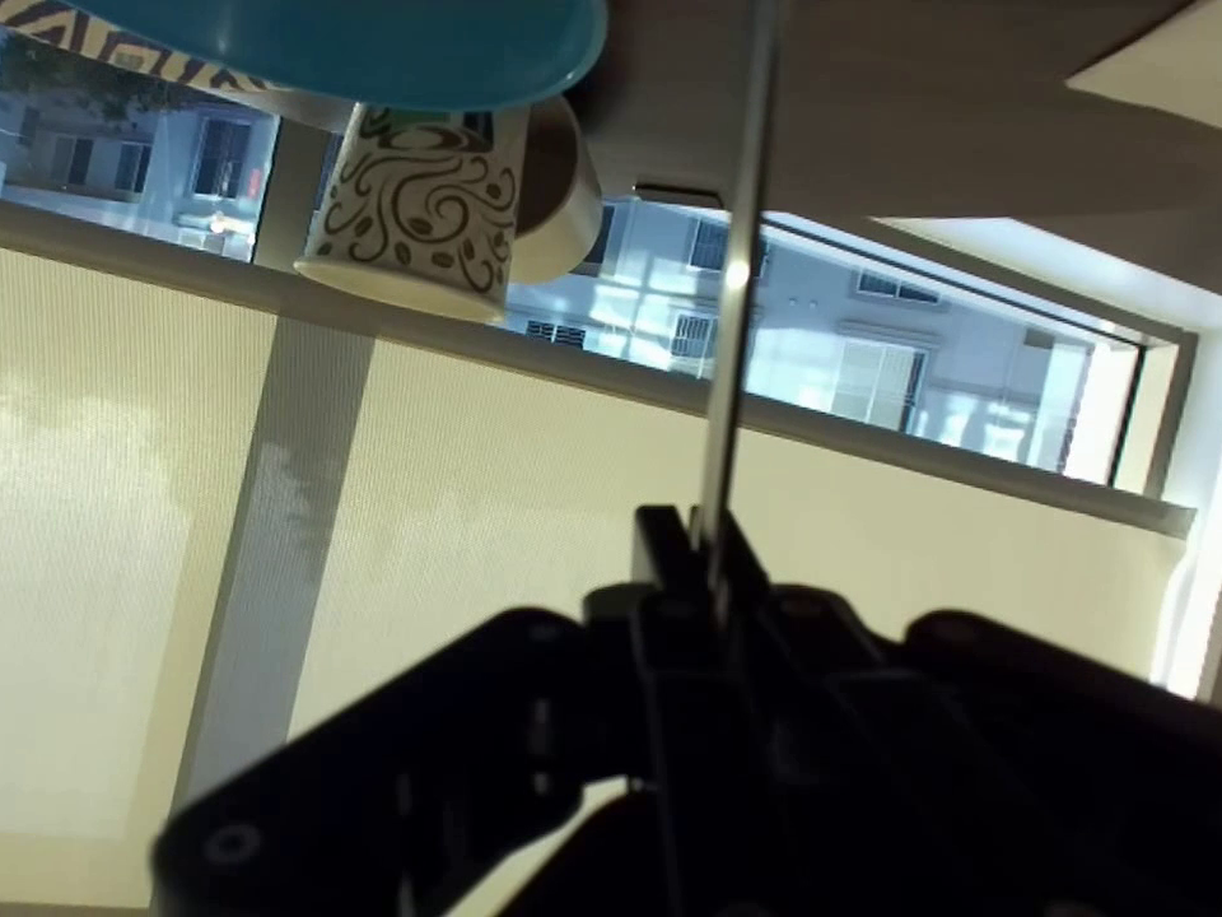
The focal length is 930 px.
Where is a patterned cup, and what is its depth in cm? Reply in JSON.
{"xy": [410, 240], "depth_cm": 33.4}
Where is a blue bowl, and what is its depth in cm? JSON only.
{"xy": [444, 55], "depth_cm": 26.7}
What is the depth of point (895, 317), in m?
1.238
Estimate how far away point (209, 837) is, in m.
0.085
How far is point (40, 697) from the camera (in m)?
0.830
